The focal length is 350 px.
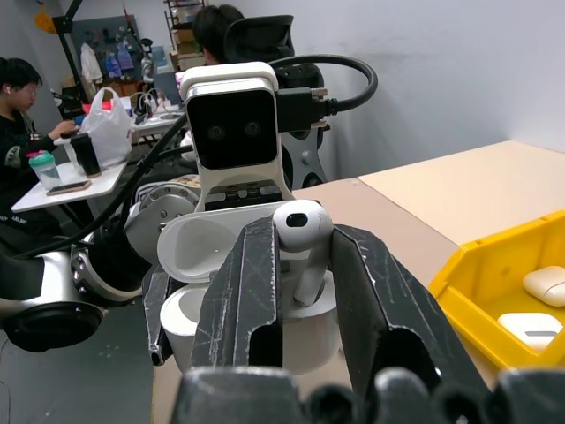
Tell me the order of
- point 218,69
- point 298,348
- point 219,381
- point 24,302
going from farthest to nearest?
point 24,302 > point 218,69 > point 298,348 > point 219,381

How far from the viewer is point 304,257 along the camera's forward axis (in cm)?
10.3

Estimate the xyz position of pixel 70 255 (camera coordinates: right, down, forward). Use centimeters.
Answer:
(-16.5, 3.5, 27.3)

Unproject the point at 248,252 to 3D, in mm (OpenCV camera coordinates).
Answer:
(-6, 9, 75)

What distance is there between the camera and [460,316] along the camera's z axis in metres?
0.305

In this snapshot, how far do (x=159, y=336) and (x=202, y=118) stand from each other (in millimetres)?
88

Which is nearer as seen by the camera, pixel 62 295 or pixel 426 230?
pixel 62 295

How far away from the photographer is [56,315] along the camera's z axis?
25.2cm

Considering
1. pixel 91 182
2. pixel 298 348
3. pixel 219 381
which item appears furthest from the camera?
pixel 91 182

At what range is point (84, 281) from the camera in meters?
0.260

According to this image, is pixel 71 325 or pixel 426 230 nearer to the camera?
pixel 71 325

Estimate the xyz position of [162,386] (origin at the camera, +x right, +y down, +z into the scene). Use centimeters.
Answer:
(-10.3, 15.5, 30.7)

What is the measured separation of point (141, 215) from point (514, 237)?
0.327 metres

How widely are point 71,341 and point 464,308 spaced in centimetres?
32.7

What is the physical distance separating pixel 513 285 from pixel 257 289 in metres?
0.374

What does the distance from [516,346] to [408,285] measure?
260 mm

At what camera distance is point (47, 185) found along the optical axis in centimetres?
128.1

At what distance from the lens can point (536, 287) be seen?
1.114 feet

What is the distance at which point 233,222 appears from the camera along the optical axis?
0.135 m

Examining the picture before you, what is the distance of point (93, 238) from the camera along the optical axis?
0.853 ft

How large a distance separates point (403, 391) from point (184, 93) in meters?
0.142

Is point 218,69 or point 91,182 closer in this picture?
point 218,69

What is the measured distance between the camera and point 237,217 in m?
0.135
